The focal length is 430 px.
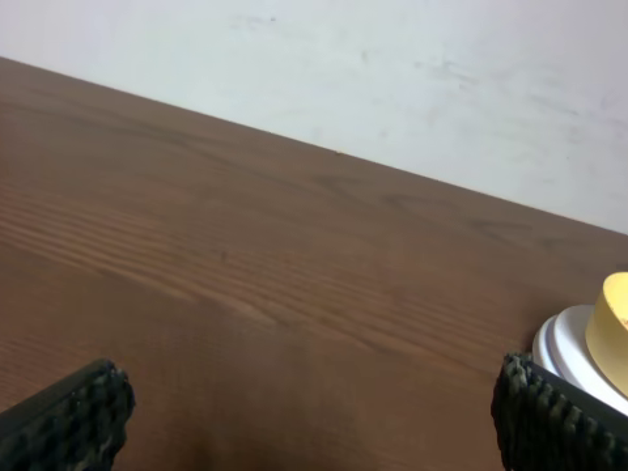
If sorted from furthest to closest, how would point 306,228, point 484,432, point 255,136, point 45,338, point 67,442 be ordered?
point 255,136 → point 306,228 → point 484,432 → point 45,338 → point 67,442

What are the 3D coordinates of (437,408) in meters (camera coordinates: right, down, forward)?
(0.084, 0.118, 0.286)

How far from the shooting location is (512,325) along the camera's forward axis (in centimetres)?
38.0

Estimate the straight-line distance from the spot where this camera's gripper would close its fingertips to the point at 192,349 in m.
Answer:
0.20

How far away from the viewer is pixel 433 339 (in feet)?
1.12

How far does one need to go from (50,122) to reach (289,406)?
0.42 metres

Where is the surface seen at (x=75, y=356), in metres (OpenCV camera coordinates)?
(-0.144, 0.073, 0.254)

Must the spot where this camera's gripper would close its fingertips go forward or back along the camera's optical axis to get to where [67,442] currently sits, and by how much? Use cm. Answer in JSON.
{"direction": "back", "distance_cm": 2.4}

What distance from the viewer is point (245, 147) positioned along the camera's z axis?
21.40 inches

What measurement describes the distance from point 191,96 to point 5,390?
0.45 metres

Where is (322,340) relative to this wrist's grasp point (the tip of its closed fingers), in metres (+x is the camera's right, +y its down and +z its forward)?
(0.007, 0.043, 0.217)

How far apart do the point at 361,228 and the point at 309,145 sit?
0.20 metres

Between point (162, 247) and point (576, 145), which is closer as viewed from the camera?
point (162, 247)

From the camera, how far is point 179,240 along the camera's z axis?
36.5 cm

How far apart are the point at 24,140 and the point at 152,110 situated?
0.17 metres

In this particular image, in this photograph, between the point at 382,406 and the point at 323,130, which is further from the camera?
the point at 323,130

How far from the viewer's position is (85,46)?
0.57m

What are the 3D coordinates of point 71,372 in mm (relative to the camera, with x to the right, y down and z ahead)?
(-141, 79, 245)

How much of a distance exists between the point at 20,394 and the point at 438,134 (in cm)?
52.4

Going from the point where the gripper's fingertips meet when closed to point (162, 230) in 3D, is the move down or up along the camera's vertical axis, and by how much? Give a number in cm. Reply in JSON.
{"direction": "up", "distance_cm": 3.8}

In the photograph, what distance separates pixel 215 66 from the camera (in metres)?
0.56

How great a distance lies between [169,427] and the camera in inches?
9.20

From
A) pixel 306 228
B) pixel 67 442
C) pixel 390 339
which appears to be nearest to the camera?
pixel 67 442

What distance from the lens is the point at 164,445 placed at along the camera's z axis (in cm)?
22.5

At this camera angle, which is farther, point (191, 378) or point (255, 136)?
point (255, 136)

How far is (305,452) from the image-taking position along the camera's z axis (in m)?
0.24

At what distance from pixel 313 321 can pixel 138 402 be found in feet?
0.44
